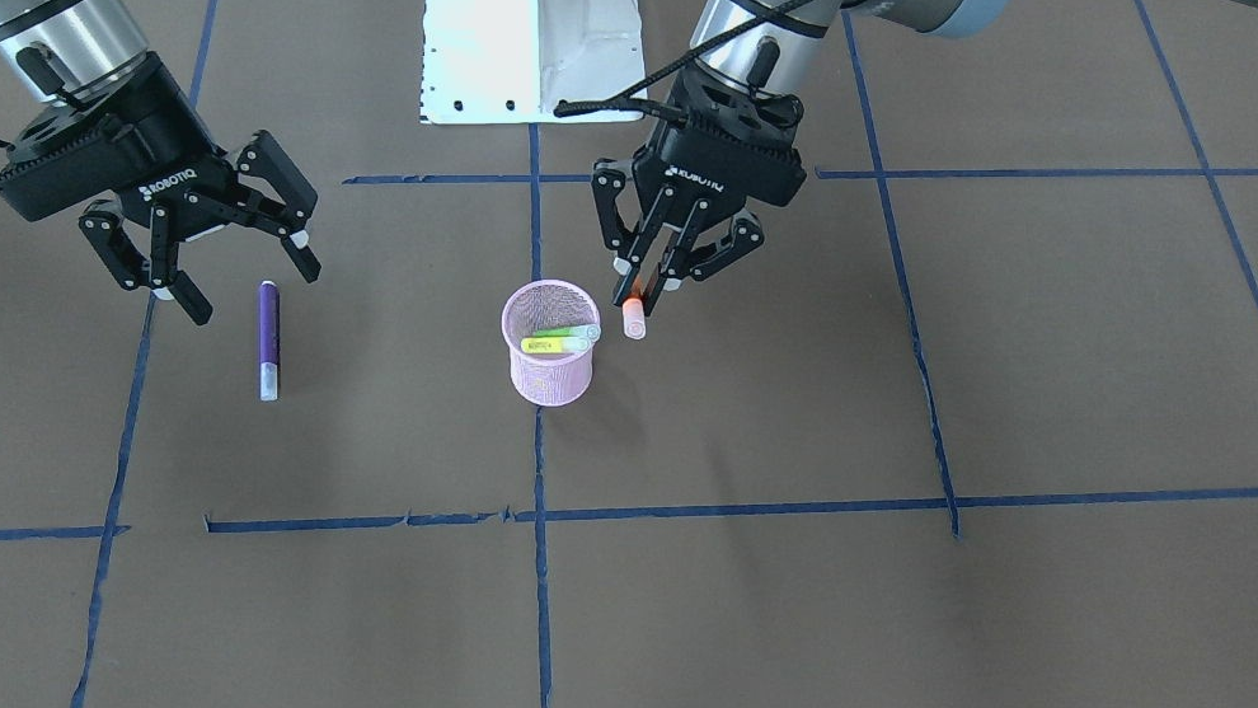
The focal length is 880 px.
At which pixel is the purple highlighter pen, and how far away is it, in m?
(270, 323), 0.896 m
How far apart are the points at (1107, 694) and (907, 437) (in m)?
0.286
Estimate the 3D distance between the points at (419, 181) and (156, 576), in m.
0.491
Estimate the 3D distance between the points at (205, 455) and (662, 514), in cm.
44.4
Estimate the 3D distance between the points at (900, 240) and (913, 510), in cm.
31.9
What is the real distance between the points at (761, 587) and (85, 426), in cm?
66.7
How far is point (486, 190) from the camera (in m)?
0.988
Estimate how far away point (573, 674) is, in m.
0.778
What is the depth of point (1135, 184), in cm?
102.6
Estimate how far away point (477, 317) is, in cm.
92.0
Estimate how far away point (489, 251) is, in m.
0.956
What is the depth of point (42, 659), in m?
0.767
